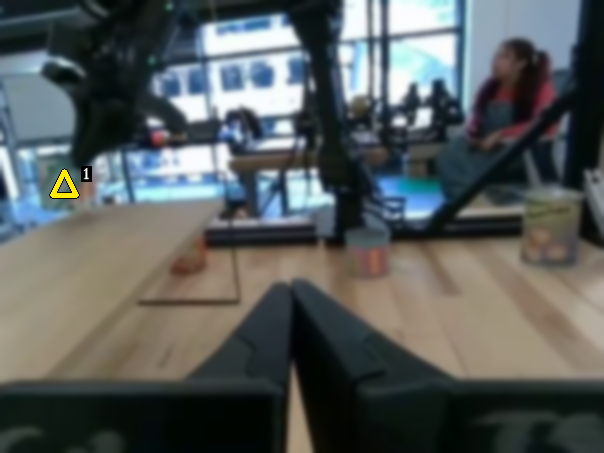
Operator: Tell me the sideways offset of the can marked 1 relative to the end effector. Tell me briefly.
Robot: Around 21.1 centimetres left.
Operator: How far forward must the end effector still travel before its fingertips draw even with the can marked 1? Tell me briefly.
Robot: Around 34.0 centimetres forward.
